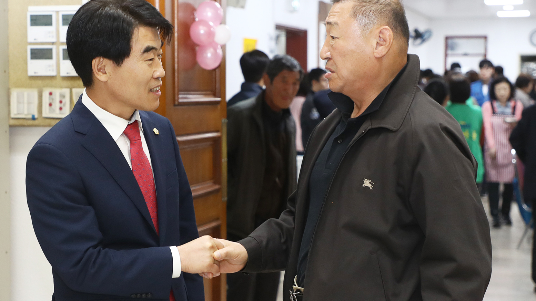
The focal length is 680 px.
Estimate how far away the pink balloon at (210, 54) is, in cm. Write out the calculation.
Opposite edges: (209, 43), (209, 70)
Actual span ≈ 13.7 cm
Span in pixels = 70 − 43 = 27 px
Depth = focal length × actual span ÷ span in pixels = 680 × 13.7 ÷ 27 = 345.0 cm
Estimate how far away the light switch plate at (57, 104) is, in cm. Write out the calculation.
Opposite edges: (56, 88), (56, 117)
Actual span ≈ 14.0 cm
Span in pixels = 117 − 88 = 29 px
Depth = focal length × actual span ÷ span in pixels = 680 × 14.0 ÷ 29 = 328.3 cm
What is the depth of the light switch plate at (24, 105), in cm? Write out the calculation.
Opposite edges: (23, 88), (23, 118)
Actual span ≈ 14.5 cm
Span in pixels = 118 − 88 = 30 px
Depth = focal length × actual span ÷ span in pixels = 680 × 14.5 ÷ 30 = 328.7 cm
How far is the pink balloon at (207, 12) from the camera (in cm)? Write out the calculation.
Opposite edges: (196, 8), (223, 17)
Actual span ≈ 14.2 cm
Span in pixels = √((223 − 196)² + (17 − 8)²) = 28 px
Depth = focal length × actual span ÷ span in pixels = 680 × 14.2 ÷ 28 = 344.9 cm
